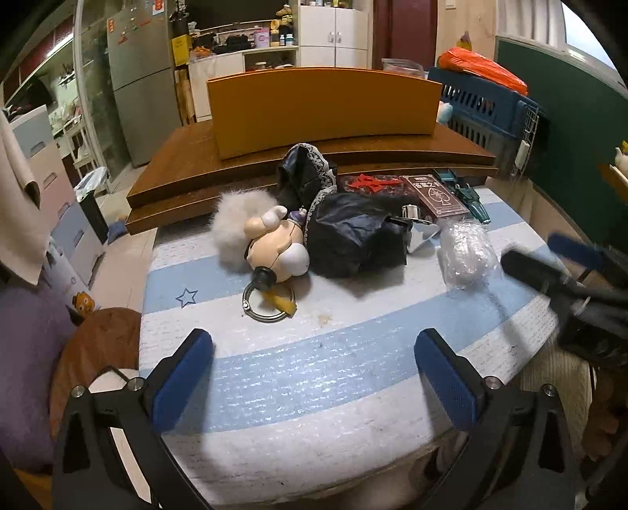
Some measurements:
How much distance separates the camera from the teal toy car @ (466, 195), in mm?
approximately 165 mm
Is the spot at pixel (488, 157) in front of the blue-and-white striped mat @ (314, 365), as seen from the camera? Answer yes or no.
no
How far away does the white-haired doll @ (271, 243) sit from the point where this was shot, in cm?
approximately 11.3 cm
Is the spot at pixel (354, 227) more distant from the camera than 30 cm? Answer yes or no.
no
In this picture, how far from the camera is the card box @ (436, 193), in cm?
approximately 16.9 cm
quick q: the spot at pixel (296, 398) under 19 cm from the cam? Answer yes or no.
yes
